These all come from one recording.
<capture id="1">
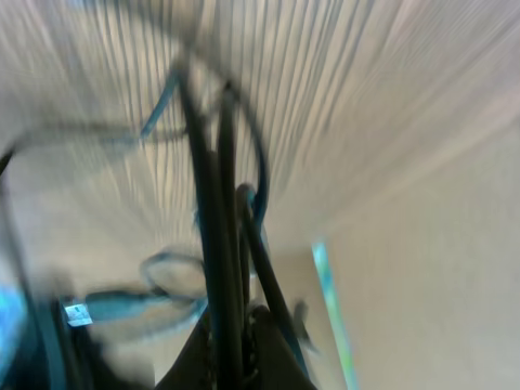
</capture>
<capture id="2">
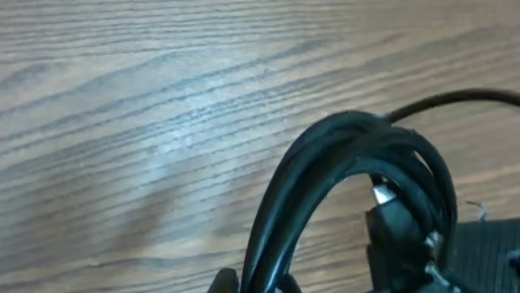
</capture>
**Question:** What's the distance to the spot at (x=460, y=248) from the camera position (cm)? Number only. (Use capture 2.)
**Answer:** 11.9

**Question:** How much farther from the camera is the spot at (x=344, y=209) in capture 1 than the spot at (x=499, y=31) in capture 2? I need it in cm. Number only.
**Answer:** 31.1

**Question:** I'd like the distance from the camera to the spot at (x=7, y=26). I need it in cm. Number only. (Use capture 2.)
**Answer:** 25.8

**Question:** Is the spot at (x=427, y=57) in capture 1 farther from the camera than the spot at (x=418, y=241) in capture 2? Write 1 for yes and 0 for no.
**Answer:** 1

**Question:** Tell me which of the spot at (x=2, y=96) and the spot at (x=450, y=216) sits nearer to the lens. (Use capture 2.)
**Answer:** spot at (x=450, y=216)

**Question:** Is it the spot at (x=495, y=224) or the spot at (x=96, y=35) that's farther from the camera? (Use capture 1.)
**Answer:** spot at (x=495, y=224)

